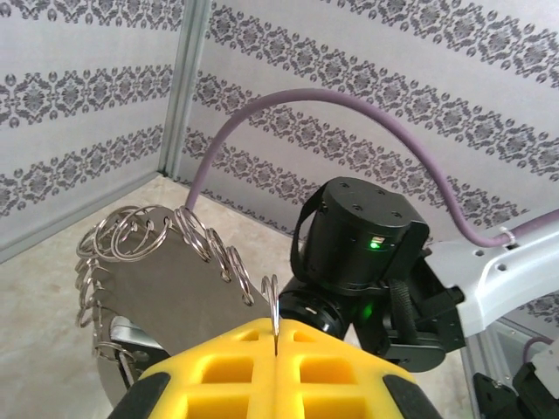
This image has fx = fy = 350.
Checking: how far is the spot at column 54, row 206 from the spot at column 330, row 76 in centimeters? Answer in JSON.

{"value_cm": 55.2}

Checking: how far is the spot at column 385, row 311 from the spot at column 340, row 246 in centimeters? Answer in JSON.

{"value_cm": 7.1}

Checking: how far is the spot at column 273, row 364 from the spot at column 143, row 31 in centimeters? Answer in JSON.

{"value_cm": 67.1}

